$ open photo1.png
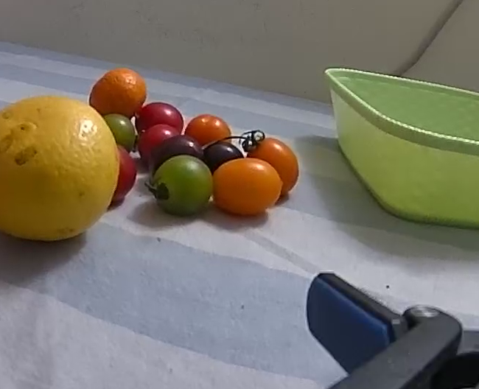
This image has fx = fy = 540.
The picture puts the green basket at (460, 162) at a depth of 269 millimeters.
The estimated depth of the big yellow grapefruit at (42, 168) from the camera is 194 millimeters.
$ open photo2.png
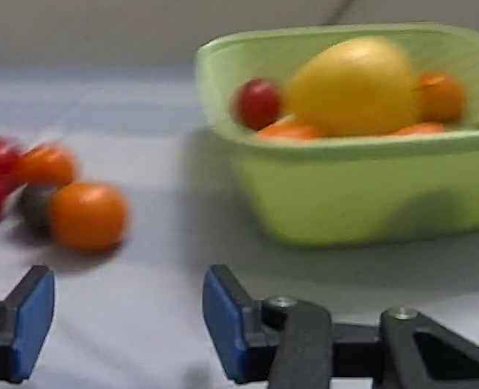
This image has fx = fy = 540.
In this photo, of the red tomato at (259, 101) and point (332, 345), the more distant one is the red tomato at (259, 101).
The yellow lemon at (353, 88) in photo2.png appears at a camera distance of 232 millimeters.
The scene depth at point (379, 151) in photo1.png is 293 millimeters.
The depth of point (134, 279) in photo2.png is 208 millimeters.
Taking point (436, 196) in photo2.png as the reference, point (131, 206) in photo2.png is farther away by 57 millimeters.
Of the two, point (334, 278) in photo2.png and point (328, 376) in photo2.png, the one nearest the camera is point (328, 376) in photo2.png.
